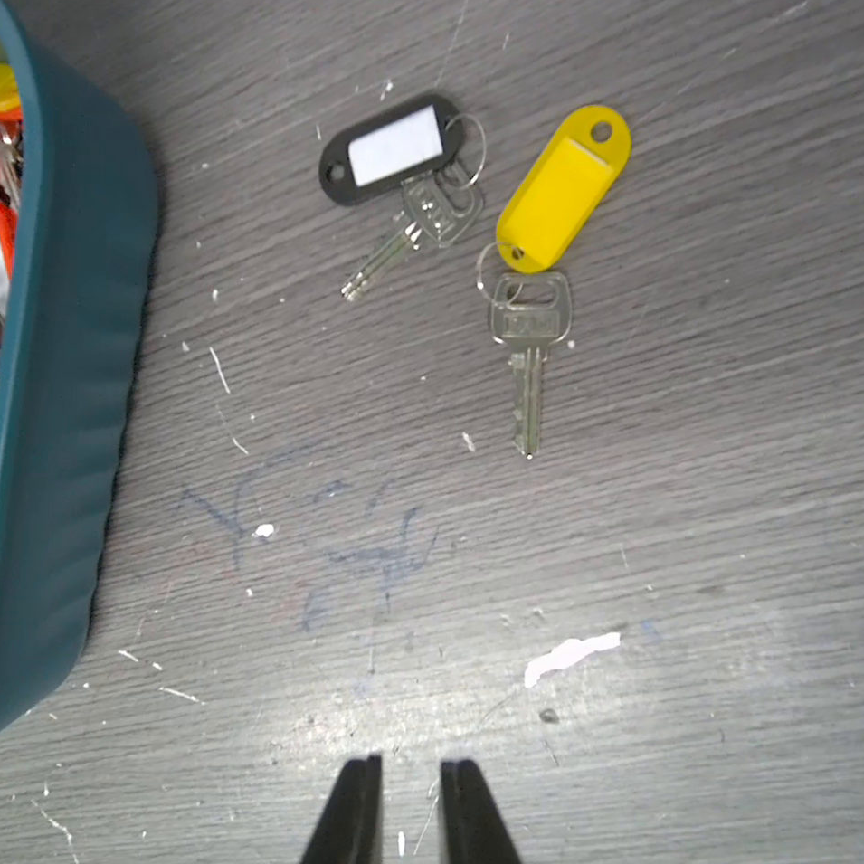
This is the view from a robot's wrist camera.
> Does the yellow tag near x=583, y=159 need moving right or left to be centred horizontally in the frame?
Left.
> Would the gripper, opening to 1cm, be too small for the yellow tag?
Yes.
